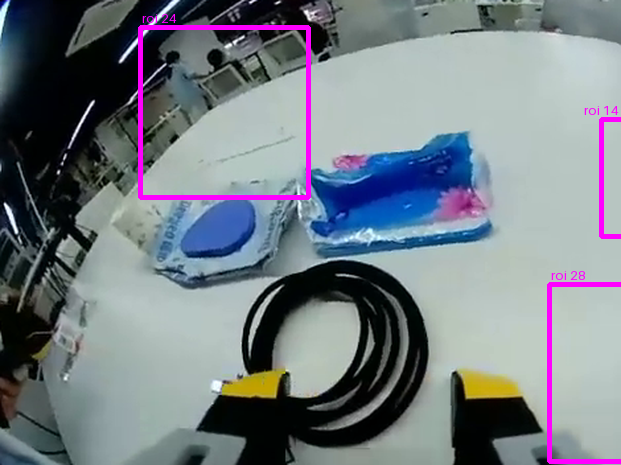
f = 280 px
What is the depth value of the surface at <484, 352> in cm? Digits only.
10.9

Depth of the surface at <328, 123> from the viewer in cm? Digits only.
37.4

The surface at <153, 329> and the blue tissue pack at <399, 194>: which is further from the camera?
surface at <153, 329>

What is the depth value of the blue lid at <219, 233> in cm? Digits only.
27.1

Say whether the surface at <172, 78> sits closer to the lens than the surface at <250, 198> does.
no

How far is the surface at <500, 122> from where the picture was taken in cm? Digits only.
22.3

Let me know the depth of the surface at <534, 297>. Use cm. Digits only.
11.1

